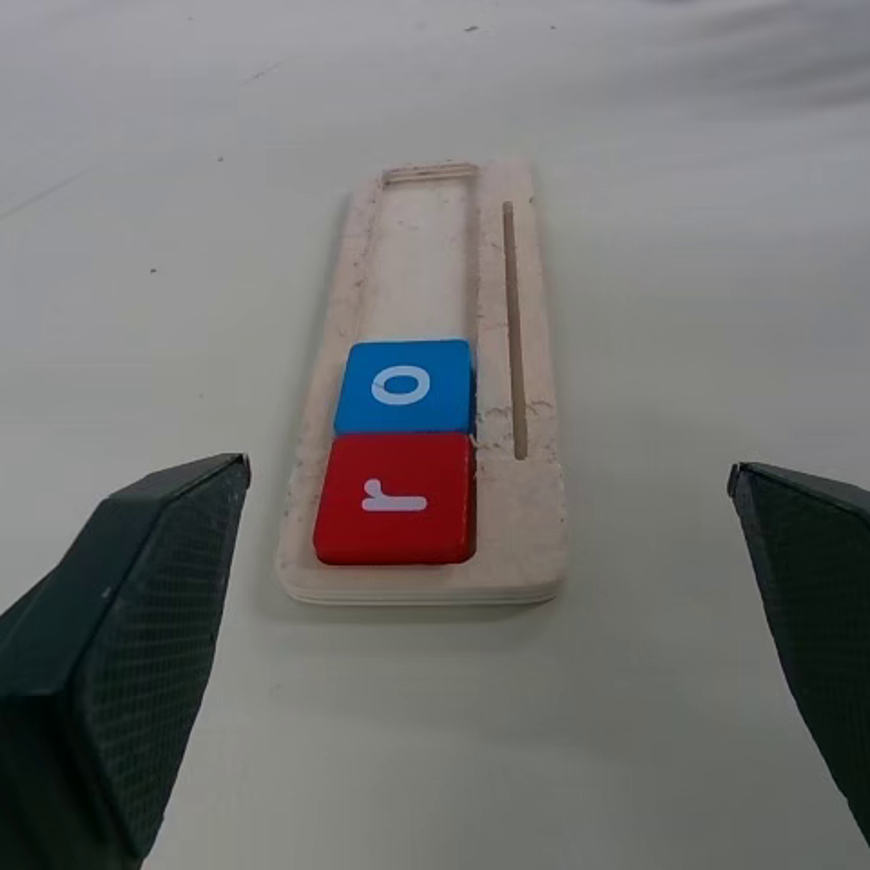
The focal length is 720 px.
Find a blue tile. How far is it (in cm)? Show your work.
Location: (401, 385)
Edge pixels: (342, 387), (471, 385)
Size in pixels = √((471 − 342)² + (387 − 385)²) = 129 px
Physical size ≈ 3.2 cm
Depth = focal length × physical size / size in pixels = 720 × 3.2 / 129 = 17.9 cm
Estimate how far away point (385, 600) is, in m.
0.15
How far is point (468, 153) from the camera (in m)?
0.28
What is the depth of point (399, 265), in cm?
23.2
